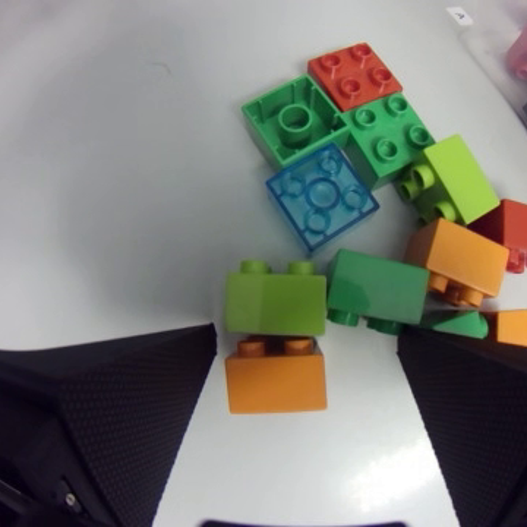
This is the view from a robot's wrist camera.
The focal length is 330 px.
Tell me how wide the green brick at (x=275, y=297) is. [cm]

1.9 cm

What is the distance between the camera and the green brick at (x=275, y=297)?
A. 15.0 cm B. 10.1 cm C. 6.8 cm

B

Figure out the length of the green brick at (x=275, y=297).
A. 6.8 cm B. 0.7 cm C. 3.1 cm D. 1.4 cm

C

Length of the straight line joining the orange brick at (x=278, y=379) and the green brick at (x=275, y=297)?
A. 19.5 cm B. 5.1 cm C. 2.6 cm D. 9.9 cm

C

